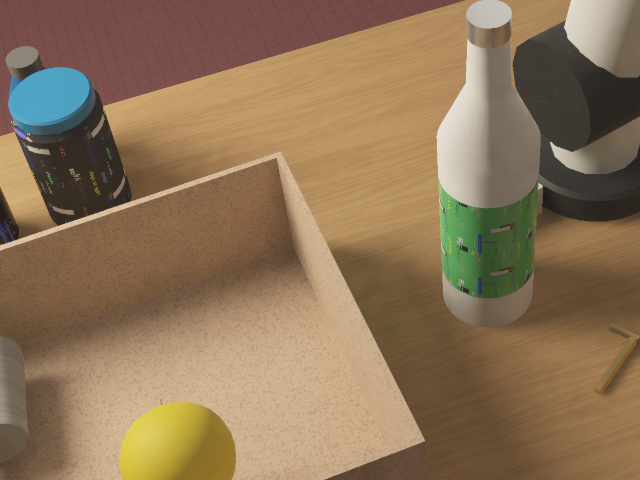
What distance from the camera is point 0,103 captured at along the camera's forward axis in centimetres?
218.3

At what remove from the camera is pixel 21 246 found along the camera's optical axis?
935 mm

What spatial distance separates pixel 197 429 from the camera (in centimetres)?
80.6

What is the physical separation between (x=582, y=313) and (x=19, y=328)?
0.478 metres

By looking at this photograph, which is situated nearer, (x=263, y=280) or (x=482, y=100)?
(x=482, y=100)

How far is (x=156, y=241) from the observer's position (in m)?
0.985

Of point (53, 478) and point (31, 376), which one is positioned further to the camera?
point (31, 376)

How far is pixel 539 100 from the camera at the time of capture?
99.1 centimetres

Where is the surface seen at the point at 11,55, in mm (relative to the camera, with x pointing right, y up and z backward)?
(-280, 167, -1060)

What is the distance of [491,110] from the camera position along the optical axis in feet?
2.676

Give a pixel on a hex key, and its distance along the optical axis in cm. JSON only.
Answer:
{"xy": [618, 358], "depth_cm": 93.7}

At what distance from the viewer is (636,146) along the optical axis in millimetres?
1025

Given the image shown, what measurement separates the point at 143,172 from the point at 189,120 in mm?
80

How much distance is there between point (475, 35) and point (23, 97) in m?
0.432

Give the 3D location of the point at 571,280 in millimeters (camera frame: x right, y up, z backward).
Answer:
(215, -35, -1000)

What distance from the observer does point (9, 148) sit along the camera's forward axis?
118.3cm

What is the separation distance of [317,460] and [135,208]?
0.250 meters

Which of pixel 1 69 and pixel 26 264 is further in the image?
pixel 1 69
